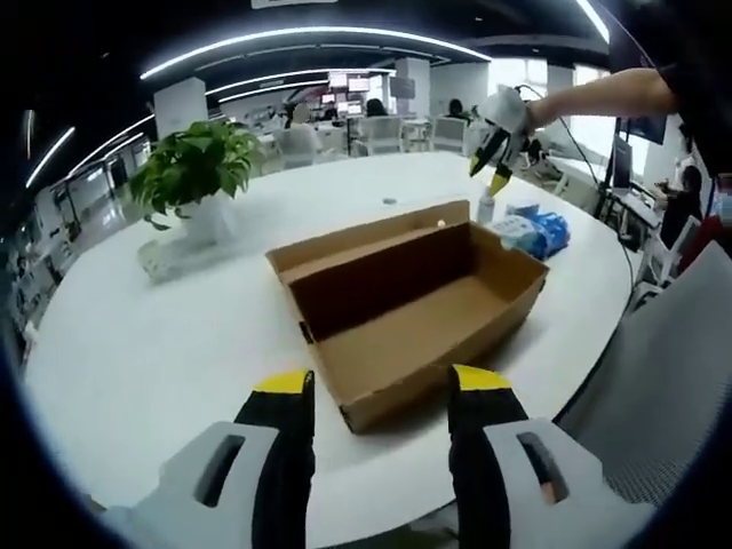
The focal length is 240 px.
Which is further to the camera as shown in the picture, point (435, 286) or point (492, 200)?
point (492, 200)

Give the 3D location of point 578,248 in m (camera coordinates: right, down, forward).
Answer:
(0.516, -0.044, 0.461)

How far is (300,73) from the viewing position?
4.54m

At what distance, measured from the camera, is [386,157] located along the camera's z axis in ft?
3.69

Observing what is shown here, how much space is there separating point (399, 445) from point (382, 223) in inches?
15.11

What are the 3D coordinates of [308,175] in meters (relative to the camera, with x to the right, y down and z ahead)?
(-0.275, -0.364, 0.902)

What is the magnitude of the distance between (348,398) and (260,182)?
94.7cm

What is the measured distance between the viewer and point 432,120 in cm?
277.9

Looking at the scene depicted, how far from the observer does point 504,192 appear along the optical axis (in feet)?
2.42

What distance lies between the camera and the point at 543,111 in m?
0.27

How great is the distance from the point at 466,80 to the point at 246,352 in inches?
266.58

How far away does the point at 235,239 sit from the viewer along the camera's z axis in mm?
516

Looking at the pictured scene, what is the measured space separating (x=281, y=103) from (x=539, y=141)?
19.954 ft

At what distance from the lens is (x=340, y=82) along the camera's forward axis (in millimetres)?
2652

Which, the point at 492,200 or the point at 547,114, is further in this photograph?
the point at 492,200

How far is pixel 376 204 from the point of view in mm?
638

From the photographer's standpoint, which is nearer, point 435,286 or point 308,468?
point 308,468

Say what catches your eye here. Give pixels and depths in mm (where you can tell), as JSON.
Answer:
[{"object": "potted plant", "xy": [196, 172], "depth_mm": 366}, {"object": "blue soft pack", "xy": [535, 232], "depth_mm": 387}, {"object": "grey chair", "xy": [665, 378]}, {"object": "brown cardboard shoe box", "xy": [400, 326], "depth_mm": 313}]
